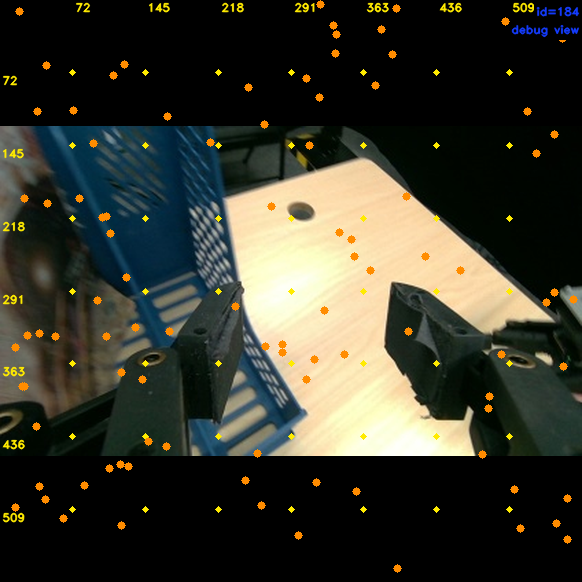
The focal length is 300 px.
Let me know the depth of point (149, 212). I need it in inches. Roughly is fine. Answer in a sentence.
The depth is 13 inches.
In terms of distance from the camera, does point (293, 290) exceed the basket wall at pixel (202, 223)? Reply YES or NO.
YES
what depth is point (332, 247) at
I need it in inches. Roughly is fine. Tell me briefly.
About 20 inches from the camera.
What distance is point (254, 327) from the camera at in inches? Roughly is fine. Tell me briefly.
16 inches.
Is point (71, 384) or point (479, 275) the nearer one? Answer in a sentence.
That's point (71, 384).
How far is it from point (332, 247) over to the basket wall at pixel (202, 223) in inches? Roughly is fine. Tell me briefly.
roughly 10 inches
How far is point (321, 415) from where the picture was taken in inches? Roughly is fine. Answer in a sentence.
It's roughly 14 inches from the lens.
